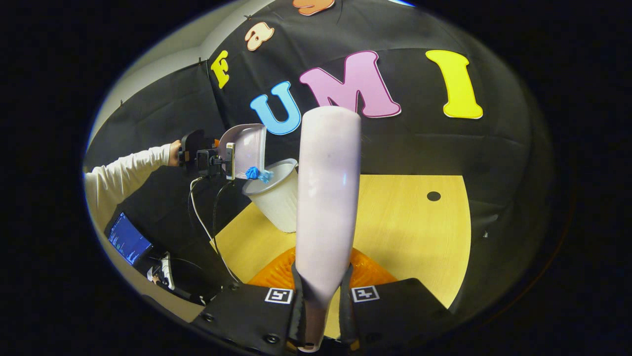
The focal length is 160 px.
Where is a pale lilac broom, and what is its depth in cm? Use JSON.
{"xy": [325, 198], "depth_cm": 8.3}
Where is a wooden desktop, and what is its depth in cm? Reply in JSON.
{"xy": [410, 232], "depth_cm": 35.9}
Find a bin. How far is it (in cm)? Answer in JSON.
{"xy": [276, 198], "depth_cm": 42.8}
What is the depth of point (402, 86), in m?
0.373
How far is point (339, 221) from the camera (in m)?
0.084
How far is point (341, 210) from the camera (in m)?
0.084
